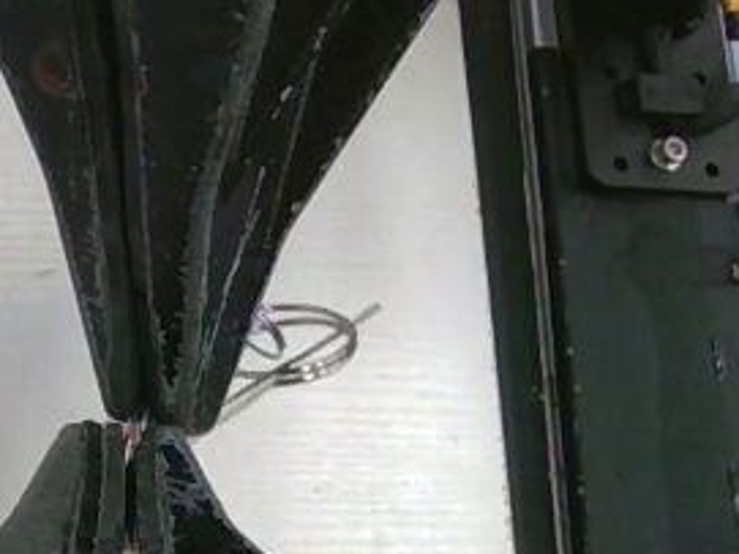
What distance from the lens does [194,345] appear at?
0.142m

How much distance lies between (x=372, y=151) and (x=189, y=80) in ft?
1.154

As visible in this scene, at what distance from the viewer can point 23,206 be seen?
412 millimetres

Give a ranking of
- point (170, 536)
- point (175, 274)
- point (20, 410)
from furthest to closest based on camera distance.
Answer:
point (20, 410)
point (175, 274)
point (170, 536)

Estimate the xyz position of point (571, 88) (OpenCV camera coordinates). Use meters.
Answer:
(0.077, -0.075, 0.498)

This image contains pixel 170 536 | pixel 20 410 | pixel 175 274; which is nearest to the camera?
pixel 170 536

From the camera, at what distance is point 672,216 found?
500 mm

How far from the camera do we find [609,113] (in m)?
0.496

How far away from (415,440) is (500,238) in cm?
9.0

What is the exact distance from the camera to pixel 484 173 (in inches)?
19.01

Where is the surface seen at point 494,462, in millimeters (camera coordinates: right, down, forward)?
(43, 68, 446)

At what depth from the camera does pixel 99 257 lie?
0.134m

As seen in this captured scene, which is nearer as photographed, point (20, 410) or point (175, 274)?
point (175, 274)

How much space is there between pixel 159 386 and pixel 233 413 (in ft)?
0.903

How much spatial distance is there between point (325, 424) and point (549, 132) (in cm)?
15.3

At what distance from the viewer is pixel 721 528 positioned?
470 mm

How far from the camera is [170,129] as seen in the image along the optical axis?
119 millimetres

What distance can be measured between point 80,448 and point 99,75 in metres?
0.041

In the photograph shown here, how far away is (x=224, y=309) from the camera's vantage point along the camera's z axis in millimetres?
147

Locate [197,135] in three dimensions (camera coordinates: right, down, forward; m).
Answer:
(-0.018, -0.014, 0.120)

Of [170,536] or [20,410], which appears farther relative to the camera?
[20,410]

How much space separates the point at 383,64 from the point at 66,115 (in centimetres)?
4.7
